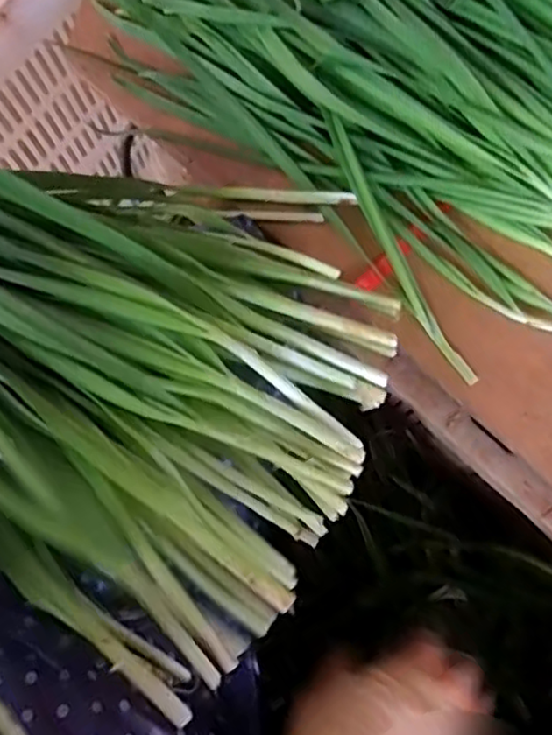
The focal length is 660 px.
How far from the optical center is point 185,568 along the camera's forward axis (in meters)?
0.332

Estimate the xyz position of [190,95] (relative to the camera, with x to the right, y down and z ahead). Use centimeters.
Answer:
(-5.8, -18.6, 44.6)

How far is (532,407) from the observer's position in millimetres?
404

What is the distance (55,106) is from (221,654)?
0.461 m

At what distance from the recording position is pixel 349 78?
41.1 centimetres

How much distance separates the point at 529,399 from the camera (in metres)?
0.405

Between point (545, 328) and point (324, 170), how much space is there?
0.565 ft

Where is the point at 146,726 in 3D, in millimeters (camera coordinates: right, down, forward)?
(-63, 175, 329)

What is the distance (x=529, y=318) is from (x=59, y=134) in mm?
420

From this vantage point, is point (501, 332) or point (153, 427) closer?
point (153, 427)

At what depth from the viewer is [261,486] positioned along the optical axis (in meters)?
0.329

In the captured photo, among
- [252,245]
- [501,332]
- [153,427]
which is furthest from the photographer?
[501,332]

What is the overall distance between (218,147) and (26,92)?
0.628ft

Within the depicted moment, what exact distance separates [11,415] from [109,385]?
0.050 meters

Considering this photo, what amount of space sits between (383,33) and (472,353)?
204 millimetres

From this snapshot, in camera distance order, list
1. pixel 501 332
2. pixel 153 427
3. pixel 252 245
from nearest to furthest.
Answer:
1. pixel 153 427
2. pixel 252 245
3. pixel 501 332

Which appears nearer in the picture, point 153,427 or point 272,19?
point 153,427

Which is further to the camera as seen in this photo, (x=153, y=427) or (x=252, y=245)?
(x=252, y=245)

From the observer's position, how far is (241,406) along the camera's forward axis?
0.316 metres

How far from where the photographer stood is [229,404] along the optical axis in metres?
0.316

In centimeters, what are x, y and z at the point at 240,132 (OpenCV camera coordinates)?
(-2.4, -15.8, 43.9)

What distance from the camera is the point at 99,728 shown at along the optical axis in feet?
1.038

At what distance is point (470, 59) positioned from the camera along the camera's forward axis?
394 mm
